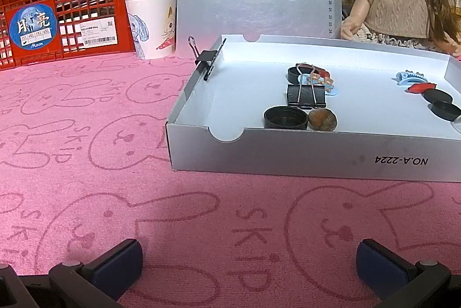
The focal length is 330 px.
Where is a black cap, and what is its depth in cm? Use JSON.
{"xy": [285, 117], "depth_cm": 25.3}
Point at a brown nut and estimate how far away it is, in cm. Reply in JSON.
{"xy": [322, 119], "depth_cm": 24.3}
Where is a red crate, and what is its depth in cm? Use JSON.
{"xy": [45, 17], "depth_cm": 41.8}
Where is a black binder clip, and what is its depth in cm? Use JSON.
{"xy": [305, 94], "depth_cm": 28.1}
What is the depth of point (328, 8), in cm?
40.2
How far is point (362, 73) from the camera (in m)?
0.361
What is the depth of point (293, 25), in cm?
41.1
